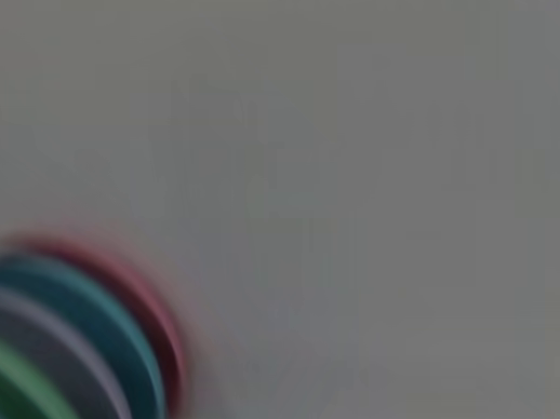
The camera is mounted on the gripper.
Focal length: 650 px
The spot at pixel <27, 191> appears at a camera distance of 0.443 m.
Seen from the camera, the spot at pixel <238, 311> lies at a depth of 0.432 m.
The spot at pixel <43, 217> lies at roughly 0.453 m from the camera.
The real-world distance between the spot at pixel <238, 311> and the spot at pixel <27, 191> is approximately 0.164 m.
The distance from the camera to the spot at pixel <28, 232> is 0.461 m.
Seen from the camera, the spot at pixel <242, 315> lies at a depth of 0.433 m.
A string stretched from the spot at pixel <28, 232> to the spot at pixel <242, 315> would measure 0.163 m.
